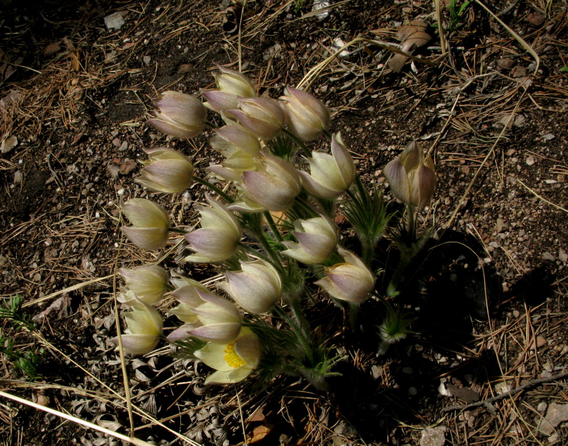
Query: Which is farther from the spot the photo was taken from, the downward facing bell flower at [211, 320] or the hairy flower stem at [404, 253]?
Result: The hairy flower stem.
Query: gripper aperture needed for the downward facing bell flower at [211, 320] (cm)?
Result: About 4.2 centimetres.
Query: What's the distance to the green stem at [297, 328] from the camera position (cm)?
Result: About 42.8 centimetres.
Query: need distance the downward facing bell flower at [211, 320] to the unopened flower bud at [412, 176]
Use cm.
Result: About 15.2 centimetres.
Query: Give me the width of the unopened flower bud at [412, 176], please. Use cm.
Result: About 3.0 centimetres.
